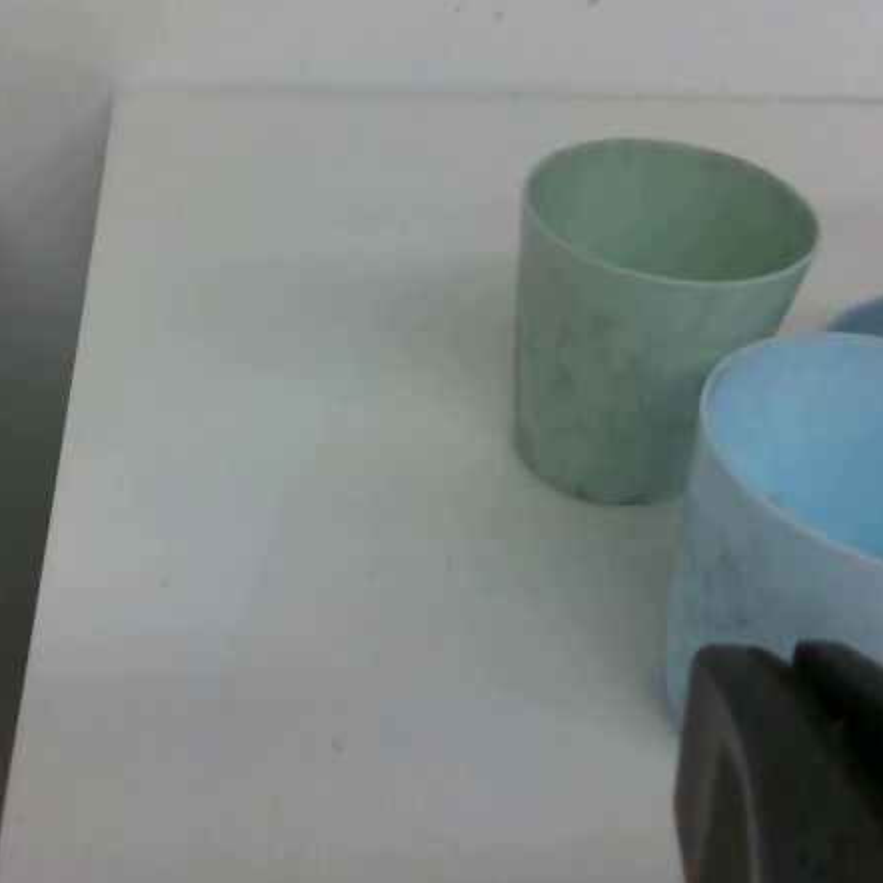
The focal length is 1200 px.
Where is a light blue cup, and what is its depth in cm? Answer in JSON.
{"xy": [820, 502], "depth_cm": 31.0}
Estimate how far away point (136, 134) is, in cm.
56.9
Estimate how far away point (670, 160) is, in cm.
36.6
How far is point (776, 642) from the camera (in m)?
0.256
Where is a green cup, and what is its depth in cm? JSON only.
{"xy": [664, 250], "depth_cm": 37.6}
